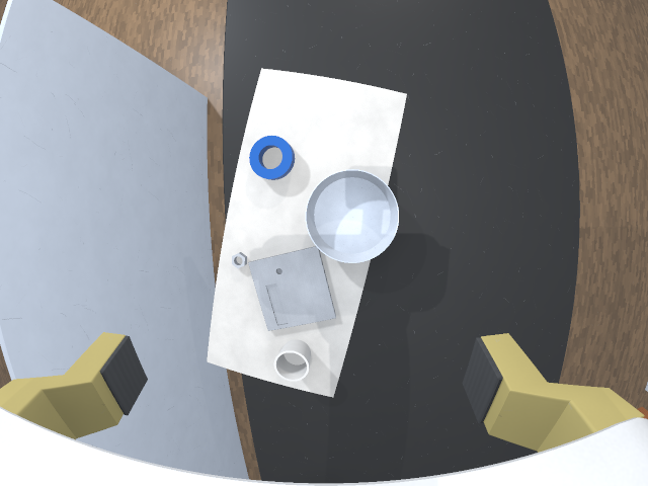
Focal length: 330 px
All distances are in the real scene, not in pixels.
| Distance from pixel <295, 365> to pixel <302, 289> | 5 inches |
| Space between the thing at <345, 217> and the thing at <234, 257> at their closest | 4 inches |
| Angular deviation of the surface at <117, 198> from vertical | 0° |
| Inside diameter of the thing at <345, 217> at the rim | 4 inches |
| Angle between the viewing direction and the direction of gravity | 9° |
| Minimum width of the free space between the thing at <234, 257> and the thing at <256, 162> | 4 inches |
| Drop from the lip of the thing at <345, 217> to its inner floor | 1 inch |
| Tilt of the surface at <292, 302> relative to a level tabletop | 0° |
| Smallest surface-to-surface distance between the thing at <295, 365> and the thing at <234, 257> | 5 inches |
